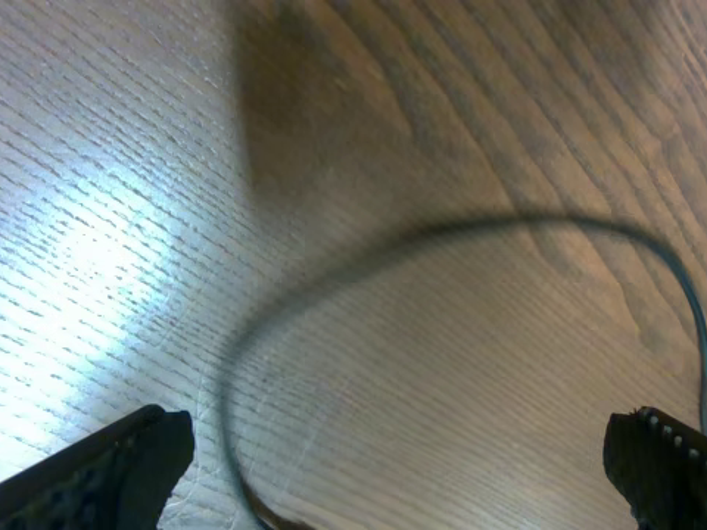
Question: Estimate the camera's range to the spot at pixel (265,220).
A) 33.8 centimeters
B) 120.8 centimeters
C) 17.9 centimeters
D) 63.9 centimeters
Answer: C)

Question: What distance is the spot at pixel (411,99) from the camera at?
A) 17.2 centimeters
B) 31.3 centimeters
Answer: A)

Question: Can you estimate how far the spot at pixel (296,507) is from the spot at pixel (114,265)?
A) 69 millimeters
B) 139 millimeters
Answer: B)

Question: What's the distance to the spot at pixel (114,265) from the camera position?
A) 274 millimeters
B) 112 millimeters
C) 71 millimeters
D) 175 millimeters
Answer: D)

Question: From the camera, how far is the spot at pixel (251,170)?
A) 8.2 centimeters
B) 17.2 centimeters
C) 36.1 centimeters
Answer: B)

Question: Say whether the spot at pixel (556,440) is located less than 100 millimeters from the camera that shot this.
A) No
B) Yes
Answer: A)

